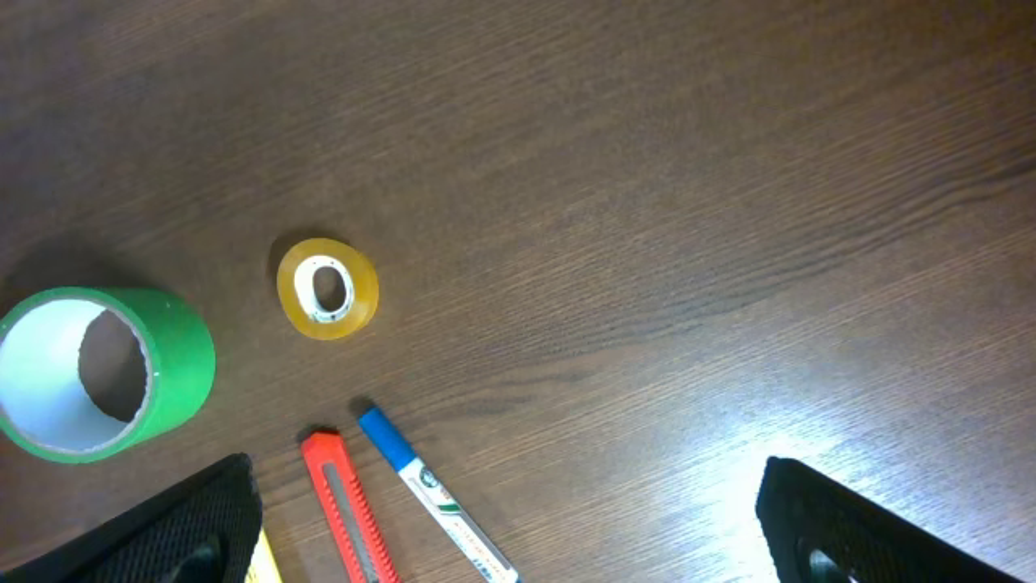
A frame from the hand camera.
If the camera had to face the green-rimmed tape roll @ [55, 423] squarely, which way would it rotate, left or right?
left

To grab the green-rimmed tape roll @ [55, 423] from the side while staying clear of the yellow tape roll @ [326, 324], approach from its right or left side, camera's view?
left

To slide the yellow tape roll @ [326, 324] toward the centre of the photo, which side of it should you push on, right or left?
left

